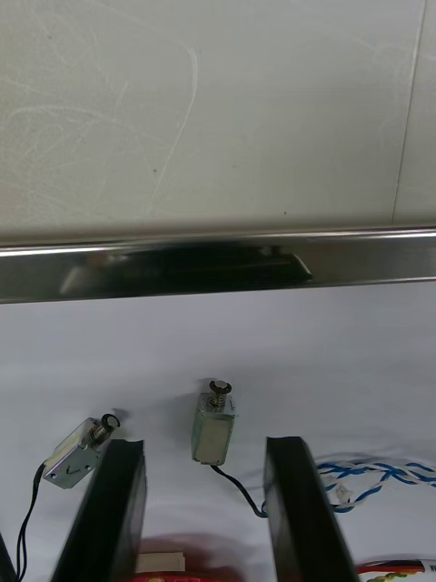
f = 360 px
Operator: Quick sanity check: the thin black lead near [243, 492] more than 17 centimeters out from the camera?
Robot: No.
Operator: Quick sanity check: the point at [316, 151] more than 7 centimeters out from the camera?
Robot: Yes.
Operator: Quick sanity check: the point at [61, 156] more than 15 centimeters out from the camera?
Robot: No.
Operator: Quick sanity check: the point at [133, 239] more than 13 centimeters out from the camera?
Robot: No.
Operator: Quick sanity check: the point at [231, 556] more than 24 centimeters out from the camera?
Robot: No.
Operator: Quick sanity check: the point at [419, 481] more than 34 centimeters out from the camera?
Robot: No.
Operator: how far the point at [100, 136] from the thin black lead near [243, 492]
In cm, please.
Robot: 13.4 centimeters.
Operator: distance camera the point at [100, 136]
In cm, please.
Robot: 8.9 centimeters.
